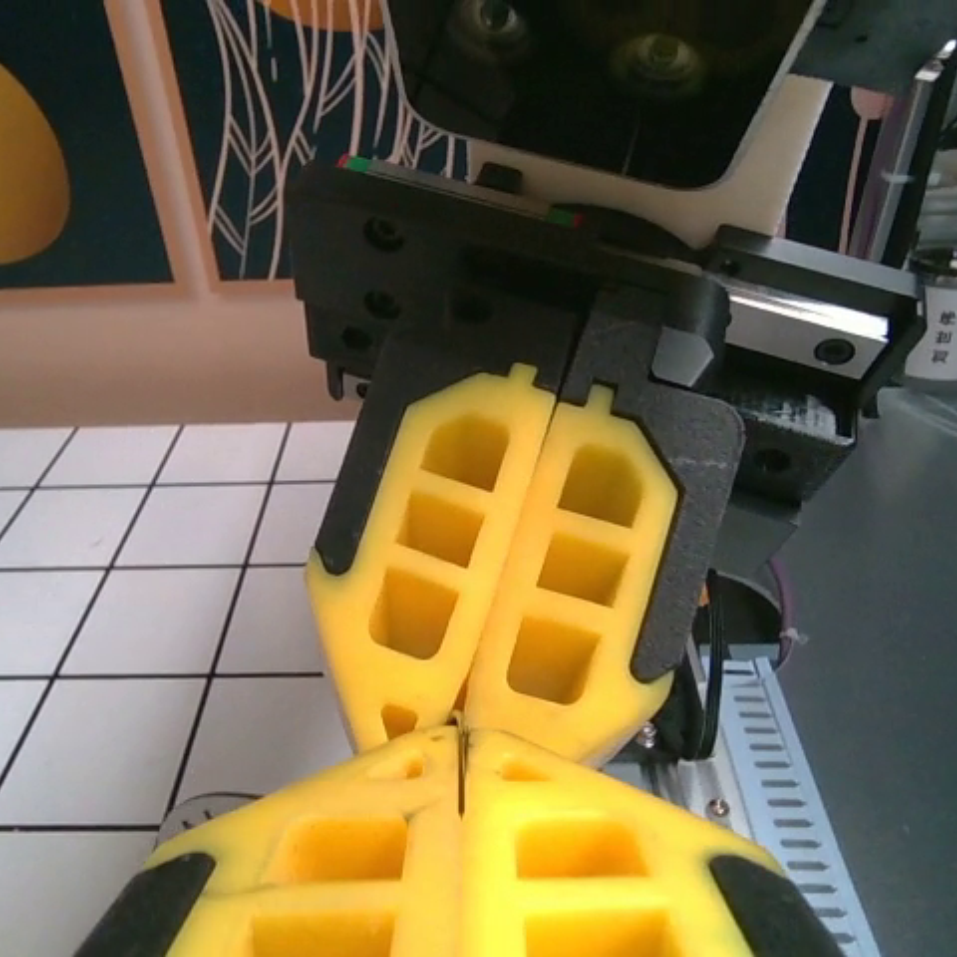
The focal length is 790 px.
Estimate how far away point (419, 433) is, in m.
0.112
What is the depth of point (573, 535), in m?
0.107
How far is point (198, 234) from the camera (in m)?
0.688
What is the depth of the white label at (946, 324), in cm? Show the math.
Actual size ≈ 7.9 cm
Opposite edges: (933, 380), (956, 289)
Size in the image = √((956 − 933)² + (380 − 289)²) = 94 px
Distance from the camera = focal length × actual size ÷ size in the image = 790 × 7.9 ÷ 94 = 66.4 cm
